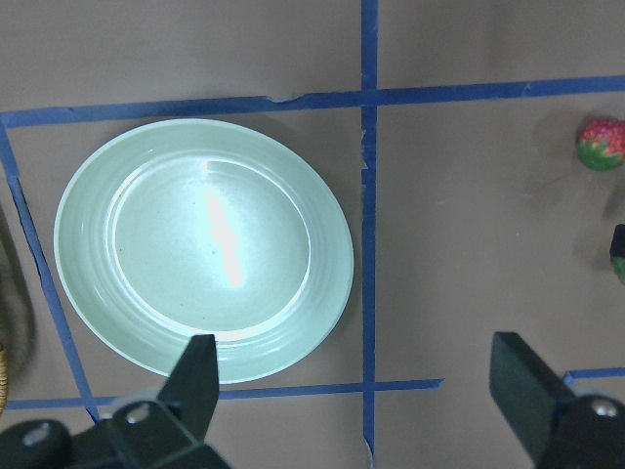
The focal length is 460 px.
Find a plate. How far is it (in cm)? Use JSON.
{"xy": [196, 227], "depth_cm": 31.4}
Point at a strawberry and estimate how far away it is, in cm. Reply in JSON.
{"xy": [602, 139], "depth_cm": 27.7}
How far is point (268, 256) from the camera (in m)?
0.324
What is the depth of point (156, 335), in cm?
34.3
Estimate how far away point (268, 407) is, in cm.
39.0
